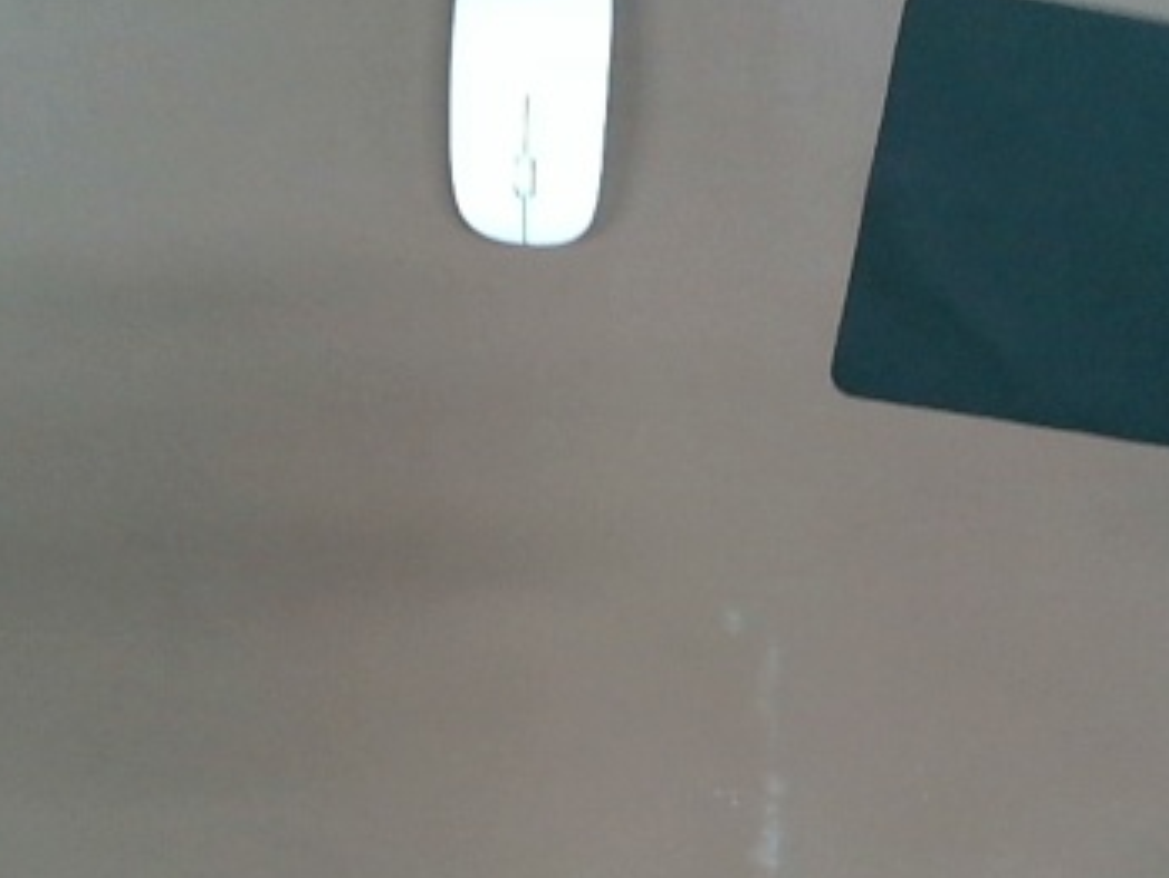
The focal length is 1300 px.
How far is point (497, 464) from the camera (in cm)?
55.1
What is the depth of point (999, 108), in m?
0.50
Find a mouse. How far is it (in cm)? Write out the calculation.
Position in the image: (530, 85)
Endpoints: (450, 81), (607, 91)
Apparent span = √((607 − 450)² + (91 − 81)²) = 157 px
Physical span ≈ 5.8 cm
Distance = focal length × physical span ÷ apparent span = 1300 × 5.8 ÷ 157 = 48.0 cm
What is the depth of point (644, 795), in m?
0.61
